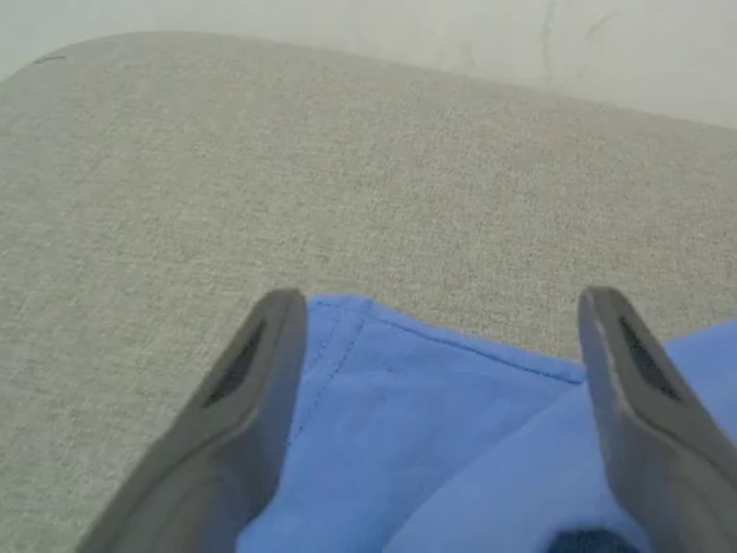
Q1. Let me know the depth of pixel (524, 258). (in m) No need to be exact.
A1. 0.26 m, roughly.

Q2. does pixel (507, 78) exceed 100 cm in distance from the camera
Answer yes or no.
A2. no

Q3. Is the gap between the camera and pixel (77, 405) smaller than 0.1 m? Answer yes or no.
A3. no

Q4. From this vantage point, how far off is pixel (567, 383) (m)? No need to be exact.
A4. 0.21 m or so.

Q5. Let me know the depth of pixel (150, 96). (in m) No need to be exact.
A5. 0.35 m or so.

